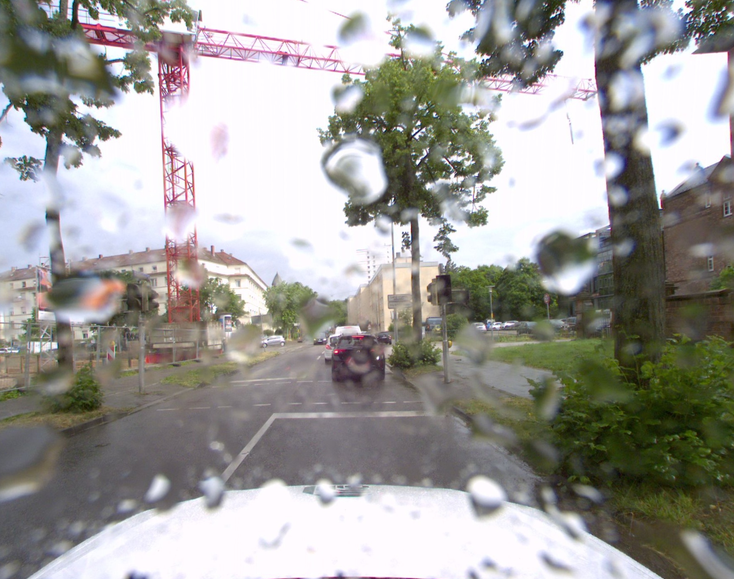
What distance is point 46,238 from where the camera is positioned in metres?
7.64

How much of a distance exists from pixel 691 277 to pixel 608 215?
65894 millimetres

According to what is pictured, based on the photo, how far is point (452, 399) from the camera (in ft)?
28.0

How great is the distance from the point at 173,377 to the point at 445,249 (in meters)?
11.7

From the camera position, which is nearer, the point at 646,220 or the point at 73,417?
the point at 646,220

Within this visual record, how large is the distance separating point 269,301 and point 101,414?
6399 cm

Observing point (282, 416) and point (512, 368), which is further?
point (512, 368)

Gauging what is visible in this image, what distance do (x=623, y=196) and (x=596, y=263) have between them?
3279 inches

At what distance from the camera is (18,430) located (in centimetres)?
584

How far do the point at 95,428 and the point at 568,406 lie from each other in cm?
781

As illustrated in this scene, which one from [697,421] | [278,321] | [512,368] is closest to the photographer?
[697,421]

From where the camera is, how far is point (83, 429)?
22.3 ft

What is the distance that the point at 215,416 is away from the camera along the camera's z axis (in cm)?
747

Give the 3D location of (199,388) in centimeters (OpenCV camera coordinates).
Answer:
(-562, 323, 1264)

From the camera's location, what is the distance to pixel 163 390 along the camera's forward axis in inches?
461

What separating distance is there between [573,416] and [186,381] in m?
12.4

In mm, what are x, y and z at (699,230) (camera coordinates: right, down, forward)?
(41527, -6990, 56391)

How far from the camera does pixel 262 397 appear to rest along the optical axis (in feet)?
32.3

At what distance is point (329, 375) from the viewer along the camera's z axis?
12664mm

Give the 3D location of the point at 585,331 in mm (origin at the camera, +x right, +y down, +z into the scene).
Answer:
(13110, 2702, 25841)

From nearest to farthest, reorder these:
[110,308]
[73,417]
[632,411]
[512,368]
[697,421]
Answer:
[697,421] → [632,411] → [73,417] → [512,368] → [110,308]

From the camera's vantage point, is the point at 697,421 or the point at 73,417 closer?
the point at 697,421

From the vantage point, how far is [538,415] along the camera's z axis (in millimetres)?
4638
